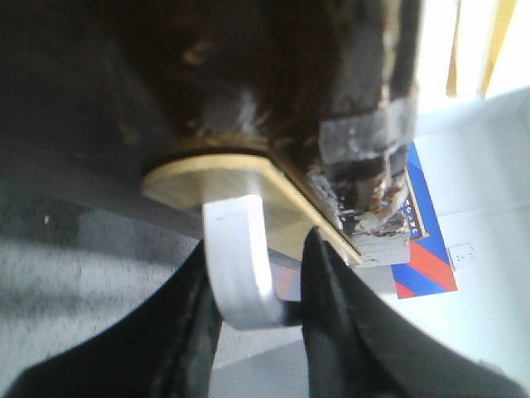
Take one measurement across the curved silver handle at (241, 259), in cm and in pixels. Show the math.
Physical size ≈ 3.1 cm
Endpoints: (222, 199), (263, 328)
Apparent size = √((263 - 222)² + (328 - 199)²) = 135 px
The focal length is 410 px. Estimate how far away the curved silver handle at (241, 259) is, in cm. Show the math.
Depth = focal length · physical size / apparent size = 410 · 3.1 / 135 = 9.4 cm
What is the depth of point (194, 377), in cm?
8.2
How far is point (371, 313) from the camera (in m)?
0.082
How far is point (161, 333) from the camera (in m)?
0.073
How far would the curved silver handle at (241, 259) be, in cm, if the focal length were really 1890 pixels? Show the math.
Depth = focal length · physical size / apparent size = 1890 · 3.1 / 135 = 43.4 cm
